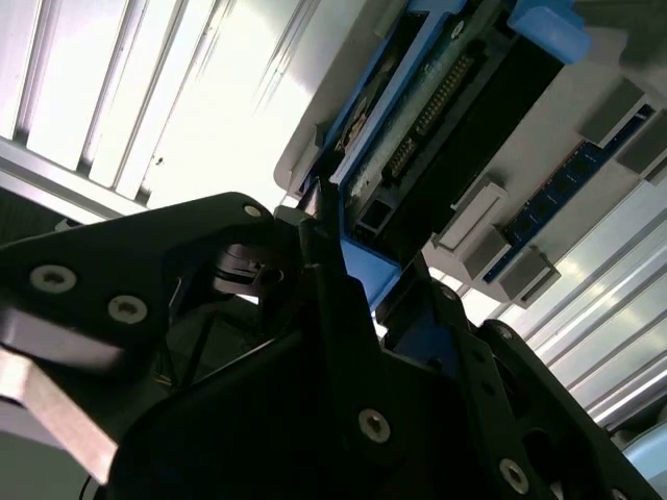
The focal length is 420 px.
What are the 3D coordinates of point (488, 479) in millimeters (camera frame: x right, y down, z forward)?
(25, 37, 65)

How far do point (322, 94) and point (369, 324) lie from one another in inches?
7.65

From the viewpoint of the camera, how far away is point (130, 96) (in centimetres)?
25.1

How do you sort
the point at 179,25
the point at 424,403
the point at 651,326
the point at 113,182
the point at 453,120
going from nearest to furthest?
1. the point at 424,403
2. the point at 453,120
3. the point at 179,25
4. the point at 113,182
5. the point at 651,326

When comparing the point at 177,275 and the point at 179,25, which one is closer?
the point at 177,275

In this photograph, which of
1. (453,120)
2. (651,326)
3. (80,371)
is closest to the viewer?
(80,371)

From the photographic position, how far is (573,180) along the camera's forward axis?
250 mm

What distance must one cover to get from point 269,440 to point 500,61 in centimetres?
9.8

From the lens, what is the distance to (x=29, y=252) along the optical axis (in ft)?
0.22

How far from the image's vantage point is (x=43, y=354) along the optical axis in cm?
6.0

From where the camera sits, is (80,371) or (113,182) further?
(113,182)

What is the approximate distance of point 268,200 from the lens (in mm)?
286

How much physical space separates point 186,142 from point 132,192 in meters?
0.06

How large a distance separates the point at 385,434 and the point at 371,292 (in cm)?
6.3

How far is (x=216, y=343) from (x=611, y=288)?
1.25 m

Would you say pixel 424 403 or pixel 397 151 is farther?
pixel 397 151

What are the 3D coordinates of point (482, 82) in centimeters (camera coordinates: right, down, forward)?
(3.8, -4.1, 10.3)

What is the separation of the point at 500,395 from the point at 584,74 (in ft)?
0.75

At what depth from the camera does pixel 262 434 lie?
0.06 meters

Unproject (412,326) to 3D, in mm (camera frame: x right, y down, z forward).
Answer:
(24, 23, 122)

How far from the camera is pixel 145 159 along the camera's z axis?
0.891 ft

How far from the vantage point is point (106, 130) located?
26.2 cm

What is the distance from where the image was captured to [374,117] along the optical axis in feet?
0.49
